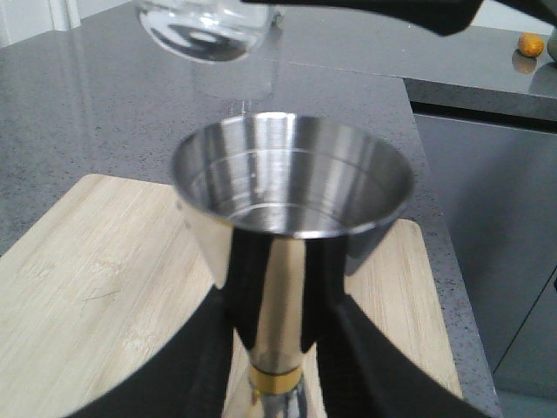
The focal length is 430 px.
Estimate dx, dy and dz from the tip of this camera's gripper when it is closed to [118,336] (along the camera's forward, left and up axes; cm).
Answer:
(11.7, 8.6, -4.5)

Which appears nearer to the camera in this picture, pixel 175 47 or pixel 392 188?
pixel 392 188

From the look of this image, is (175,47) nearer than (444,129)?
Yes

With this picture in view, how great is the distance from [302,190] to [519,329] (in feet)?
3.73

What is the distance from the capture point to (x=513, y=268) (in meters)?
0.94

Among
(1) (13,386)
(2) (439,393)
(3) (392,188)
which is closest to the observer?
(2) (439,393)

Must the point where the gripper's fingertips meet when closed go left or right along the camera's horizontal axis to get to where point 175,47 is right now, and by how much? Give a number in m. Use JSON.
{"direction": "left", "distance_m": 0.032}

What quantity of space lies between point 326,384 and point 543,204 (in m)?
0.89

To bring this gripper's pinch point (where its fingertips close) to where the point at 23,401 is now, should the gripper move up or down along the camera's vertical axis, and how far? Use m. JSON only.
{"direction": "down", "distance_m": 0.064}

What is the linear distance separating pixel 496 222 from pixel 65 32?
0.90 meters

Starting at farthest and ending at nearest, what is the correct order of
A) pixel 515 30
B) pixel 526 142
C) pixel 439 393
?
1. pixel 515 30
2. pixel 526 142
3. pixel 439 393

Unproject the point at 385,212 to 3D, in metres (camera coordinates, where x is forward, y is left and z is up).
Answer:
(0.094, -0.023, -0.005)

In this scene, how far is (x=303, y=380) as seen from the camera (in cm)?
11.8

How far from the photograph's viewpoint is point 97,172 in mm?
399

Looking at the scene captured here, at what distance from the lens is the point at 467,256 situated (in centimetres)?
93.7

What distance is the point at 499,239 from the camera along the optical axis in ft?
2.95

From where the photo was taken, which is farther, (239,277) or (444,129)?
(444,129)

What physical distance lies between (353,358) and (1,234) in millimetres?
321

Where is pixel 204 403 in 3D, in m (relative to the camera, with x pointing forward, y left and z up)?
(0.071, 0.012, -0.035)

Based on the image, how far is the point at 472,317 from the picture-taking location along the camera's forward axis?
292 millimetres

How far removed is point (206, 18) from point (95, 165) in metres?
0.32

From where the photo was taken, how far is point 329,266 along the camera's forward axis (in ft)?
0.26

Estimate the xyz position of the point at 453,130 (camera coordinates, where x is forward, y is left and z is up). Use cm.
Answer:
(78.0, -31.6, 11.0)

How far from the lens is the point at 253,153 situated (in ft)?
0.35

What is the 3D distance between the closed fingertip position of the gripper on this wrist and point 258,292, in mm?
37

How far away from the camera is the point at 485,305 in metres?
1.01
